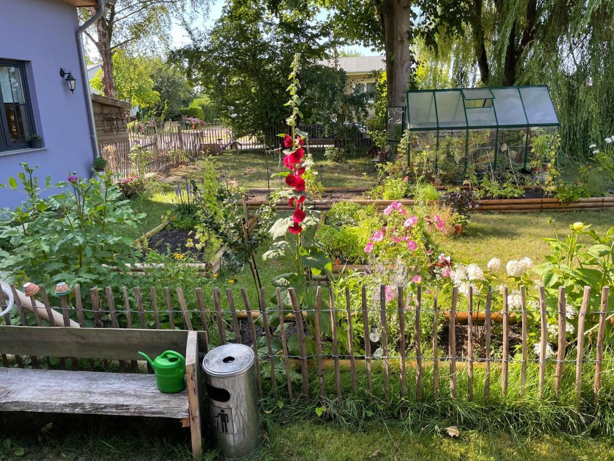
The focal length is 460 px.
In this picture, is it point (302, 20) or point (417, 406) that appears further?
point (302, 20)

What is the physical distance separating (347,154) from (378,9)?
4497mm

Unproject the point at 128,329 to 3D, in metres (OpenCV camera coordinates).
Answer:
(-1.07, 0.59, 2.73)

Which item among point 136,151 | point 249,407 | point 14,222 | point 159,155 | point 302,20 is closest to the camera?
point 249,407

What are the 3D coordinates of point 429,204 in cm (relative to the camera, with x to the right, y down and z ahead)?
(191, -40, 710)

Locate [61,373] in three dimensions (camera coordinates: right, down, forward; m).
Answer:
(-1.50, 0.88, 2.79)

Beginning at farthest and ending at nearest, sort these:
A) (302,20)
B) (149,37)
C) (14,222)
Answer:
(149,37) → (302,20) → (14,222)

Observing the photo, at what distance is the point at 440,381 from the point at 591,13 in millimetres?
11739

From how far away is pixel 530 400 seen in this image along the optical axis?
2.81 metres

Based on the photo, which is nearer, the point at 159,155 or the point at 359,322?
the point at 359,322

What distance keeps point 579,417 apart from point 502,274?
2421 mm

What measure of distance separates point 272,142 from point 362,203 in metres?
9.69

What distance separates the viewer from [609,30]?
38.3 feet

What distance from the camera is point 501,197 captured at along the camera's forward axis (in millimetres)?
8383

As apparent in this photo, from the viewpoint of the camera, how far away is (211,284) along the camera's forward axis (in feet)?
14.1

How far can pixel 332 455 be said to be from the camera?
2.63m

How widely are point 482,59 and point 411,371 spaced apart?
562 inches

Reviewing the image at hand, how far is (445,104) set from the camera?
9.98 m

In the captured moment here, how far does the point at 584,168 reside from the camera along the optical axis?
8414 millimetres

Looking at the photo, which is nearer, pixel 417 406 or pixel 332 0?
pixel 417 406

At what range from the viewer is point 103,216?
11.5 ft

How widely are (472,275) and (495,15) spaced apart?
1367 centimetres

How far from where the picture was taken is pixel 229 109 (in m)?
17.1
